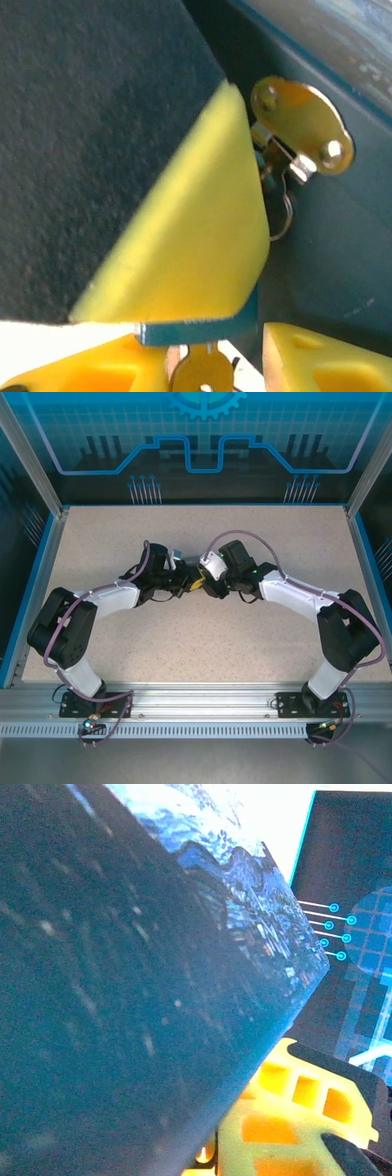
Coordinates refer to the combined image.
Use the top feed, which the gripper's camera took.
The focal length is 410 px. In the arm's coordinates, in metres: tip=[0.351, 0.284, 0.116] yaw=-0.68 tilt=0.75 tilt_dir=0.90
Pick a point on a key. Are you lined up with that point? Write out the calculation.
Key: at (196, 382)
Where the gripper would land, going straight down: (221, 342)
Offset right in the image ≈ -0.004 m
Offset up in the image ≈ -0.007 m
Image right, in the arm's axes = (cos(yaw), sin(yaw)) = (cos(-0.68), sin(-0.68)) = (0.778, -0.629)
Image up, in the arm's axes = (-sin(yaw), cos(yaw)) = (0.629, 0.778)
Move = offset right × image right + offset up × image up = -0.004 × (0.778, -0.629) + (-0.007) × (0.629, 0.778) = (-0.008, -0.003) m
New position = tip + move = (0.351, 0.284) + (-0.008, -0.003) = (0.343, 0.281) m
Length of the move = √((-0.008)² + (-0.003)²) = 0.009 m
Lined up (within 0.02 m)? 0.009 < 0.02, so yes
